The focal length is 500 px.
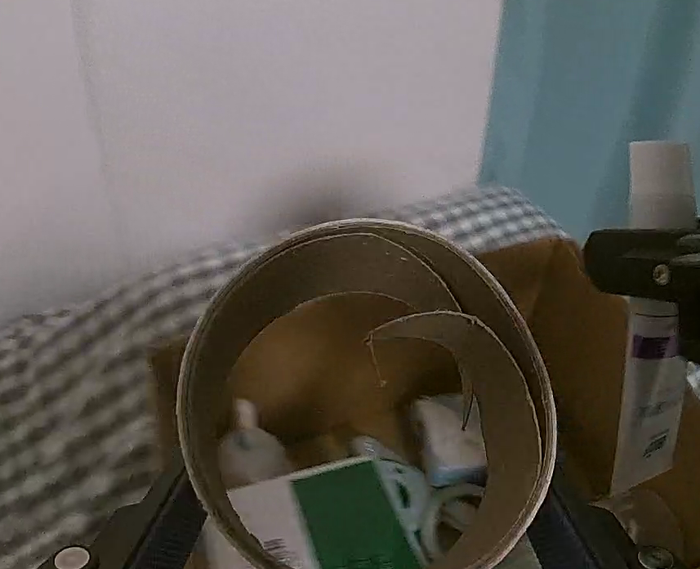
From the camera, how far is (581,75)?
0.515m

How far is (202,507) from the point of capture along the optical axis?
10.1 cm

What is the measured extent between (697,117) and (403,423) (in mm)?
670

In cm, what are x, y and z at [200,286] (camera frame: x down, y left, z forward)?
(0.0, 10.0, 33.0)

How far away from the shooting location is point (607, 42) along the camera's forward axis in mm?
505

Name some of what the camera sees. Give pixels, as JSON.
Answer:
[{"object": "cardboard ring", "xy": [217, 421]}]

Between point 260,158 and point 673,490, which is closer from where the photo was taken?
point 673,490

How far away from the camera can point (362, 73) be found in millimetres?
366

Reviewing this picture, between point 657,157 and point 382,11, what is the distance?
0.284 meters

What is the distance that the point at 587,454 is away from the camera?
256 millimetres

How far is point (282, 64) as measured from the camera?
0.339 meters

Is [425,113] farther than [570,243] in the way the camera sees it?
Yes

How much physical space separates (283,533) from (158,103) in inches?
11.23

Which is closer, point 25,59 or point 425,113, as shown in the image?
point 25,59

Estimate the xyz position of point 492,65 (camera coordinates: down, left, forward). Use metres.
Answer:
(-0.195, -0.123, 0.405)

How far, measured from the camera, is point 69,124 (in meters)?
0.298

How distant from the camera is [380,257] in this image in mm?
125

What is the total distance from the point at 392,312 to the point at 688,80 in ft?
2.040
